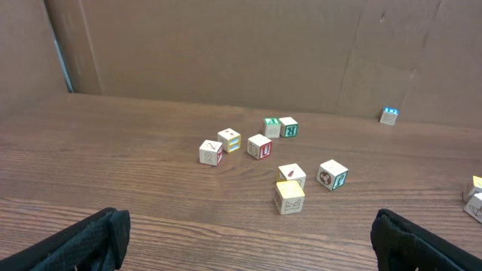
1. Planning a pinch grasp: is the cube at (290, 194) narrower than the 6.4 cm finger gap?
yes
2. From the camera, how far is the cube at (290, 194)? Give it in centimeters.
~31.1 cm
